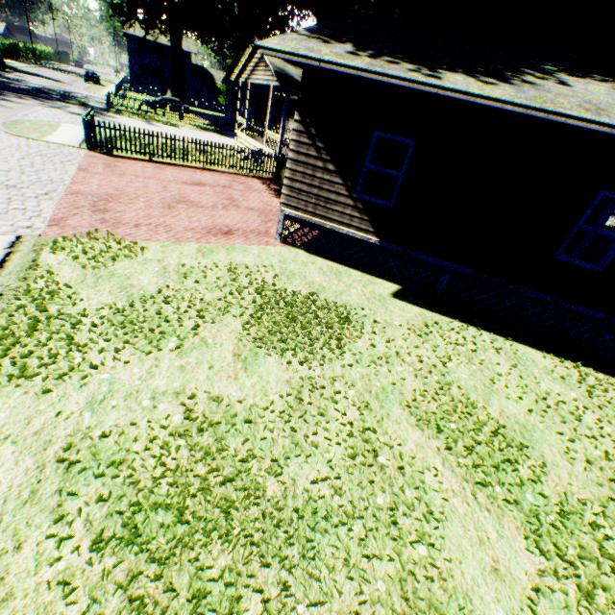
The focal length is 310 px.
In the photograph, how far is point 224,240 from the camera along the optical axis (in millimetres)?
8812

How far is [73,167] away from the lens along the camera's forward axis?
11352 mm

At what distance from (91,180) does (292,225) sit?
7.42m

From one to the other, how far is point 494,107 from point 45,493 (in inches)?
331

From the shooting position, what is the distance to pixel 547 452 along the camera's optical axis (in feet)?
15.7

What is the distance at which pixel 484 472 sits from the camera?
164 inches

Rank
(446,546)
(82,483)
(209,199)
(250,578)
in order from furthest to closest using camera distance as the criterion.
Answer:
(209,199) → (446,546) → (82,483) → (250,578)

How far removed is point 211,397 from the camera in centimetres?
426

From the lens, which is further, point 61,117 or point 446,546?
point 61,117

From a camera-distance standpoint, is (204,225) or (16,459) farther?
(204,225)

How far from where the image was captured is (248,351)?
17.1ft

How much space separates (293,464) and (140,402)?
210 centimetres

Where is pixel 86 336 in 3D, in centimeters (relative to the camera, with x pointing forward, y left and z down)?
(467, 335, 44)

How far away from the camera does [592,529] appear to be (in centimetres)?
384

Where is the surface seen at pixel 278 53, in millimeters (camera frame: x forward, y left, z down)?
(6336, 604, -5237)

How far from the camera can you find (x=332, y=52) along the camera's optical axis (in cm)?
649

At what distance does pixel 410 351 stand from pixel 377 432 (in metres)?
2.37

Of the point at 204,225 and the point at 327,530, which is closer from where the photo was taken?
the point at 327,530

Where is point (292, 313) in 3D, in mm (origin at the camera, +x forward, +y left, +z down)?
(6352, 308, 129)

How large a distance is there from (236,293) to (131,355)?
2.56 m

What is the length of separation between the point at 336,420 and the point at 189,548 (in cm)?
226

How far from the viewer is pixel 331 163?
8086 millimetres

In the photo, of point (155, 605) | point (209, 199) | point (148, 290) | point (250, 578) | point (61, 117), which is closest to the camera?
point (155, 605)
